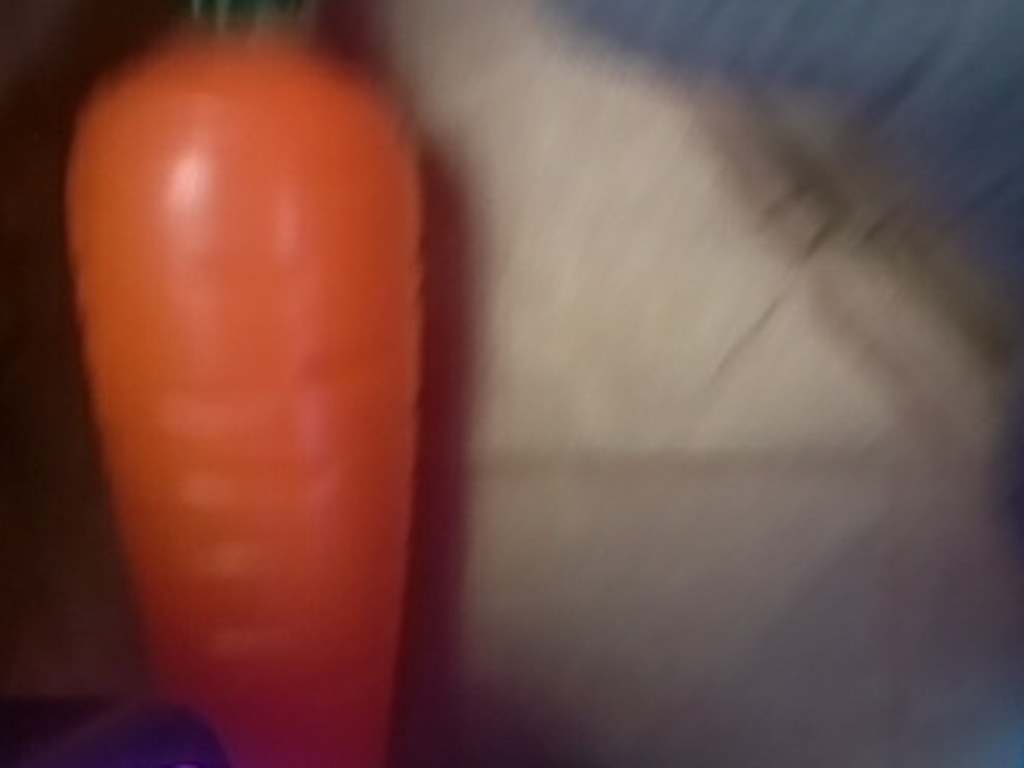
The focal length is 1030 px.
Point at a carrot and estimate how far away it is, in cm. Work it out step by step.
Location: (242, 174)
Edge pixels: (85, 342), (419, 342)
Size in the image = 419 - 85 = 334 px
Real size ~ 2.8 cm
Depth = focal length * real size / size in the image = 1030 * 2.8 / 334 = 8.6 cm
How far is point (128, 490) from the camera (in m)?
0.087
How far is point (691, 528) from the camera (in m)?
0.098
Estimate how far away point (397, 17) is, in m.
0.101
